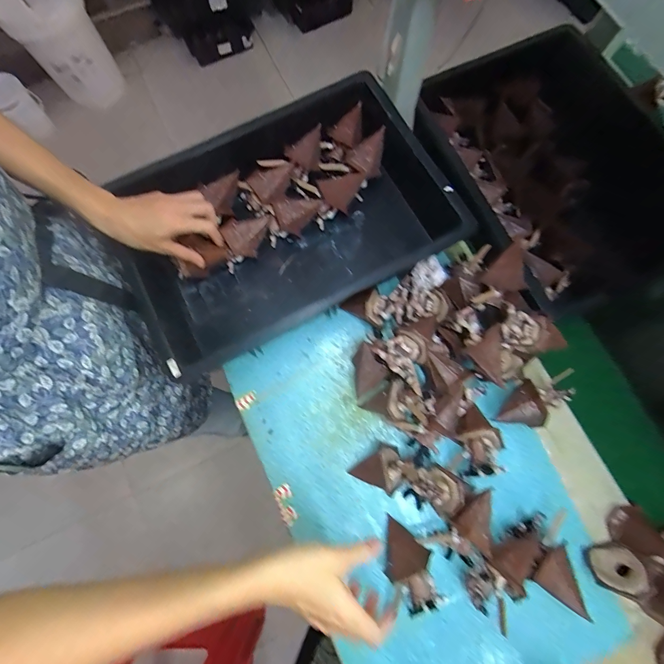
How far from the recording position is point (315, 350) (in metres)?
0.50

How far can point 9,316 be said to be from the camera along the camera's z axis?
0.24 m

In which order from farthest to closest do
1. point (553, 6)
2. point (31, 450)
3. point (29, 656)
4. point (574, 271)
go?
point (553, 6), point (574, 271), point (31, 450), point (29, 656)

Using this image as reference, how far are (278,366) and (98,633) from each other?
0.32 m

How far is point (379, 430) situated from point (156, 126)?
5.693ft

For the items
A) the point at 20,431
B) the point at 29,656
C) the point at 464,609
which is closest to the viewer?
the point at 29,656

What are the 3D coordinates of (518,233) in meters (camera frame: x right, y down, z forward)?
(0.282, -0.149, 0.489)

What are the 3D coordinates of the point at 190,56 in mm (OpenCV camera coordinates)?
(-610, -1188, 1399)

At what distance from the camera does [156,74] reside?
4.641ft

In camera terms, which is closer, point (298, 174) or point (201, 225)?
point (201, 225)

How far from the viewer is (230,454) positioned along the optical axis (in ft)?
4.06

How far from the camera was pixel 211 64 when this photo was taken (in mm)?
1412

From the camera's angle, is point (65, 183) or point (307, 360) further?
point (307, 360)

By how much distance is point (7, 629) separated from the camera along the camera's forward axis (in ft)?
0.72

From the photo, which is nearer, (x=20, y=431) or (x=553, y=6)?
(x=20, y=431)

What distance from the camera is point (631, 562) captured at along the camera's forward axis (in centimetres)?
40.2

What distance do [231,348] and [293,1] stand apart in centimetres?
162.0

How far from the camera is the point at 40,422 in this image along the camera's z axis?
1.149ft

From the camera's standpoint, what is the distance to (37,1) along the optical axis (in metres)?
1.09

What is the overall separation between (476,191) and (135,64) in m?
1.68

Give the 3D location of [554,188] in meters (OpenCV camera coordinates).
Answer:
(0.362, -0.235, 0.529)

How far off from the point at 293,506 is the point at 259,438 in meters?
0.11

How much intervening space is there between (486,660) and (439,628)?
64mm
